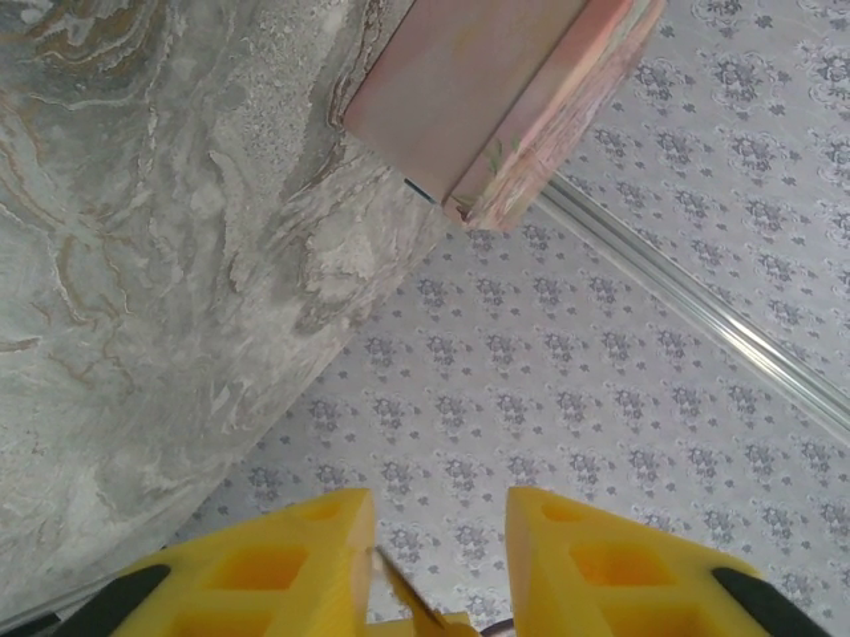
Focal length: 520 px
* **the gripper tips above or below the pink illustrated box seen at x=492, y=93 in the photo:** below
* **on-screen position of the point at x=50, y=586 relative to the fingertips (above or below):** below
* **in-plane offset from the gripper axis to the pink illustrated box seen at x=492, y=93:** right by 2.5 cm / up by 6.2 cm
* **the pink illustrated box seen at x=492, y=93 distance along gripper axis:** 20.2 cm
